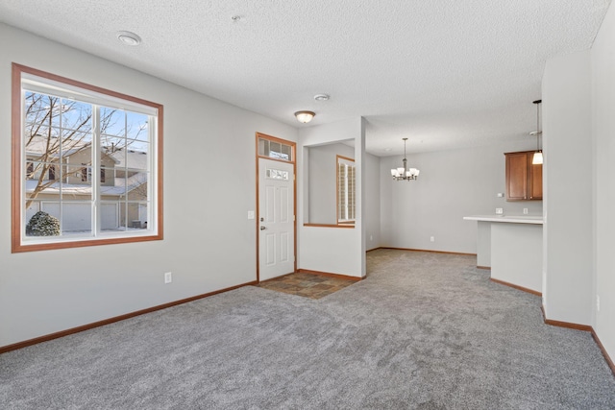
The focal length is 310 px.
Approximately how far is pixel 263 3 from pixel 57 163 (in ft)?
8.19

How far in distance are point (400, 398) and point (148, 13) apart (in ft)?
11.0

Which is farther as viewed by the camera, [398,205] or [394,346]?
[398,205]

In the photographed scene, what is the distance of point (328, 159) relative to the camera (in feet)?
22.1

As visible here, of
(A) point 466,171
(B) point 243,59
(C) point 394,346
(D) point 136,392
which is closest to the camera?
(D) point 136,392

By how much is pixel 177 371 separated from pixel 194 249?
1940mm

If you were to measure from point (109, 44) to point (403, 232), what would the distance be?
769cm

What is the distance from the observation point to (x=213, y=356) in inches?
99.4

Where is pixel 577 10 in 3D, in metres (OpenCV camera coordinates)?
(2.09, -1.51, 2.38)

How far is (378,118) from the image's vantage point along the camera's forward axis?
5301 millimetres

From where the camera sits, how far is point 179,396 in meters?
2.00

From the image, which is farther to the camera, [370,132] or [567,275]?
[370,132]

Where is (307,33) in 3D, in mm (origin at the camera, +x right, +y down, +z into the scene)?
(4, -1520, 2723)

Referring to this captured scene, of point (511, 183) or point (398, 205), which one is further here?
point (398, 205)

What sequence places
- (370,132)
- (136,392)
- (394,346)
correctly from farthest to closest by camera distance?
(370,132) > (394,346) > (136,392)

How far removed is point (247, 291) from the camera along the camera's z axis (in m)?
4.49

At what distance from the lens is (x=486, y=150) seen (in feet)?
24.5

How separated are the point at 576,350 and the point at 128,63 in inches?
199

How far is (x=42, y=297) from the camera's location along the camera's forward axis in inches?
110

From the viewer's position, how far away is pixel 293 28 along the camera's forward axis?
2.65 metres

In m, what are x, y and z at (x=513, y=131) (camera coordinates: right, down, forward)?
(4.08, -1.47, 6.10)

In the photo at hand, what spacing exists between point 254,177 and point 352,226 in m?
1.85

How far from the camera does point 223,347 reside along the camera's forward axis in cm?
270
